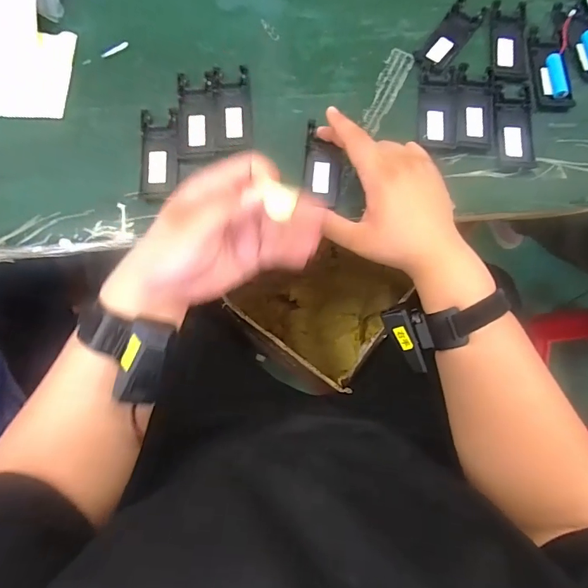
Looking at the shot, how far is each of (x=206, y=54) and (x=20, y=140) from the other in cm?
21.7

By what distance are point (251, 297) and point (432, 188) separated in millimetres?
764

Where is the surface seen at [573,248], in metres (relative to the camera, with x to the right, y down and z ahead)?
(0.523, -0.085, 0.750)

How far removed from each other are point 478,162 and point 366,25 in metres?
0.21

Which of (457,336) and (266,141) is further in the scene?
(266,141)

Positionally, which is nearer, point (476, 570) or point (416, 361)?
point (476, 570)

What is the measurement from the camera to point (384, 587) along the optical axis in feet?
0.79

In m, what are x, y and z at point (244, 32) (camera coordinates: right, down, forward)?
(-0.055, -0.299, 0.481)

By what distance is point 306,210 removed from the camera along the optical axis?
0.31 m

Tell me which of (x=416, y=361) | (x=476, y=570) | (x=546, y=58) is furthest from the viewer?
(x=546, y=58)

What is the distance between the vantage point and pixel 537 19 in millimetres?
472

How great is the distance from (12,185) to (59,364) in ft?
0.71

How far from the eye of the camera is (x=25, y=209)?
0.45m

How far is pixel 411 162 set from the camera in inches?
14.90

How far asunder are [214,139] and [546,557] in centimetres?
46.1

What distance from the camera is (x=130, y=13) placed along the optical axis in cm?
48.8

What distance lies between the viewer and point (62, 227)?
1.416 ft

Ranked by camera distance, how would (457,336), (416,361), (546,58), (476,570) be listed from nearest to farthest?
(476,570) < (457,336) < (416,361) < (546,58)

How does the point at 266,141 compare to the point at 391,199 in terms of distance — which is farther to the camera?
the point at 266,141

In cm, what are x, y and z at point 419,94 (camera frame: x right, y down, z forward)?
(14.0, -22.1, 45.5)

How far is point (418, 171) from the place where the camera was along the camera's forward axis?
0.38 meters

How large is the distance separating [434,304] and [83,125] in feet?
1.36

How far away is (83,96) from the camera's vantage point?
1.550 ft
